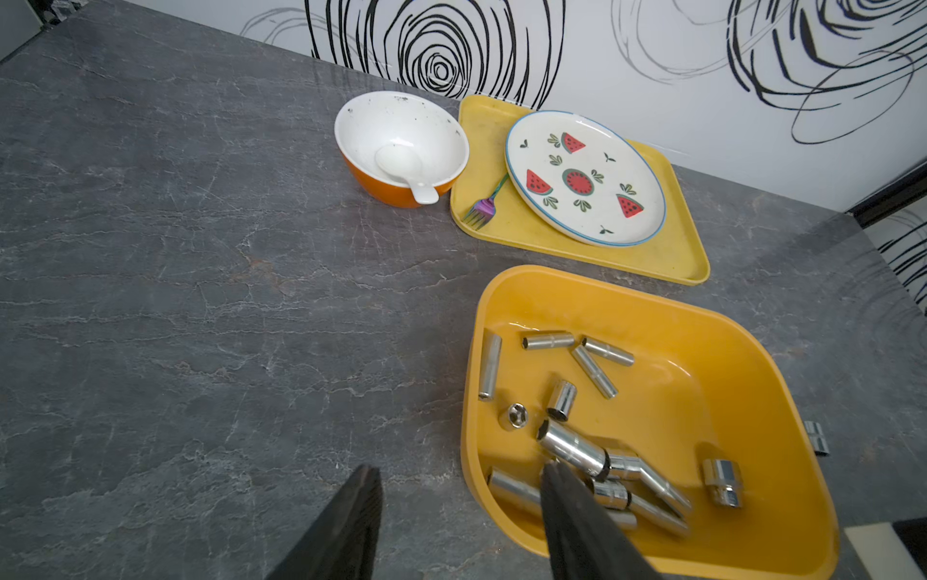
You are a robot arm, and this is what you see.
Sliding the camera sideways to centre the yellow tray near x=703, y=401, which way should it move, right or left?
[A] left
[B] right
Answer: [B] right
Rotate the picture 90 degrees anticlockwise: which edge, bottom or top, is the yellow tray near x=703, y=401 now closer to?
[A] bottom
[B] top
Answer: [B] top
